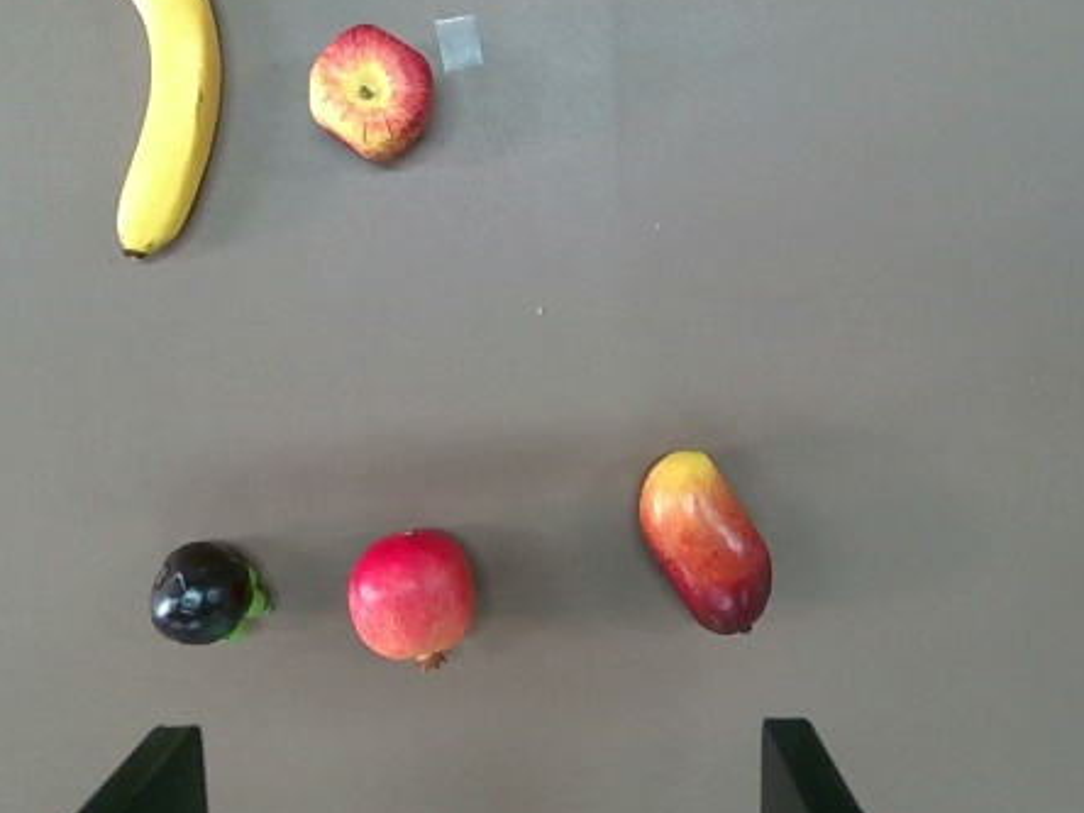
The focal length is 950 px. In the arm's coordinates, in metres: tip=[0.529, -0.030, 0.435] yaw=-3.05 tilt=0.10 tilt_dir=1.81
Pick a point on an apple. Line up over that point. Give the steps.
Apple: at (372, 93)
Going straight down, the gripper lands at: (523, 358)
Gap right in the picture ≈ -0.077 m
Gap up in the picture ≈ 0.156 m
Picture right, in the arm's axes = (cos(yaw), sin(yaw)) = (cos(-3.05), sin(-3.05)) = (-0.996, -0.091)
Picture up, in the arm's axes = (-sin(yaw), cos(yaw)) = (0.091, -0.996)
Move = gap right · picture right + gap up · picture up = -0.077 · (-0.996, -0.091) + 0.156 · (0.091, -0.996) = (0.091, -0.148) m
New position = tip + move = (0.529, -0.030) + (0.091, -0.148) = (0.620, -0.178) m
Length of the move = √(0.091² + (-0.148)²) = 0.174 m
Lined up before moving (within 0.02 m)? 0.174 ≥ 0.02, so no
